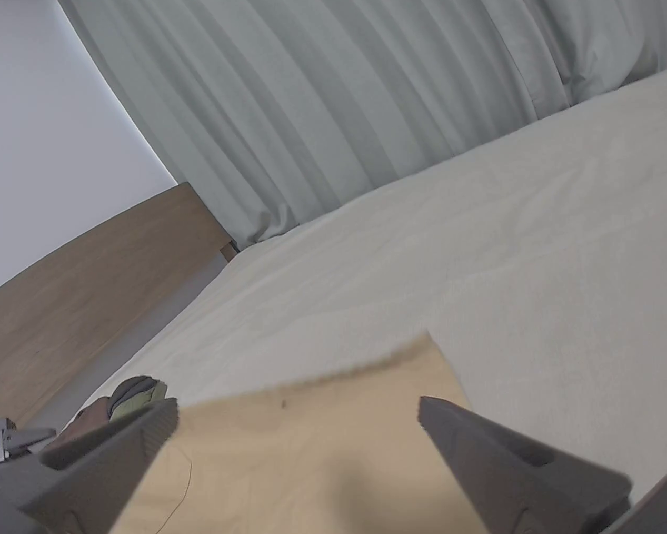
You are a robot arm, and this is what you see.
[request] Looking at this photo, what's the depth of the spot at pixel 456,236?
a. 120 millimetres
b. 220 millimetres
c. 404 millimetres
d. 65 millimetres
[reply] c
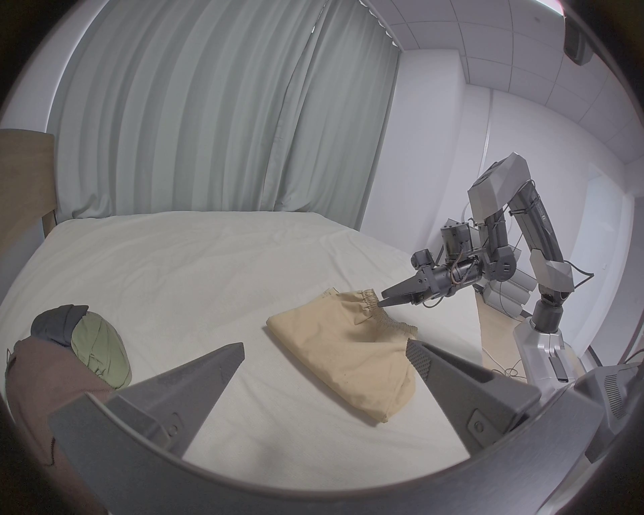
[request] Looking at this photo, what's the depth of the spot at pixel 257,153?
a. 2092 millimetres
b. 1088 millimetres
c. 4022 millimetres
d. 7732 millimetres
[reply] b
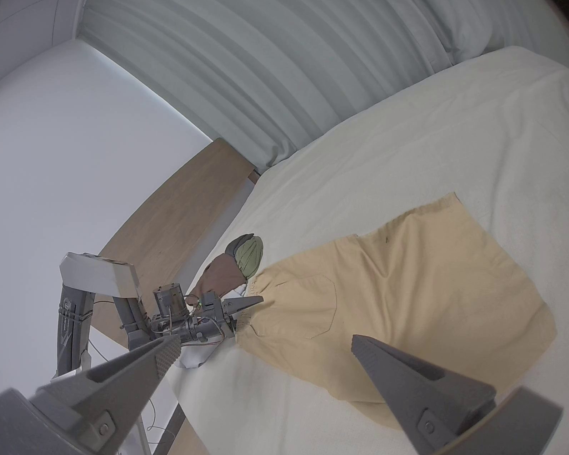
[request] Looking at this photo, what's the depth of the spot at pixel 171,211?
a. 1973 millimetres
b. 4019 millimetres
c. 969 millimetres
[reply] c
